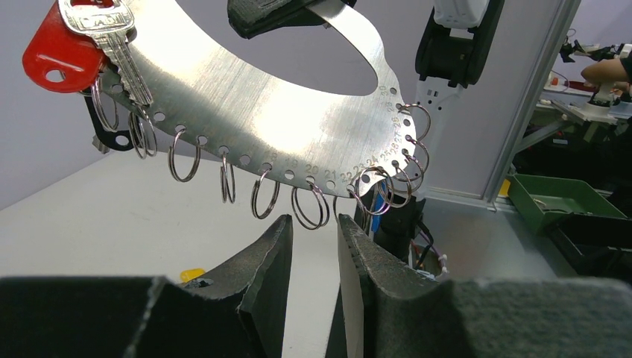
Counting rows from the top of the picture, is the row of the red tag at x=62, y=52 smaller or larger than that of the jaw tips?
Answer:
smaller
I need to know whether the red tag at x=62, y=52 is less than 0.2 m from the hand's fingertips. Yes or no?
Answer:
yes
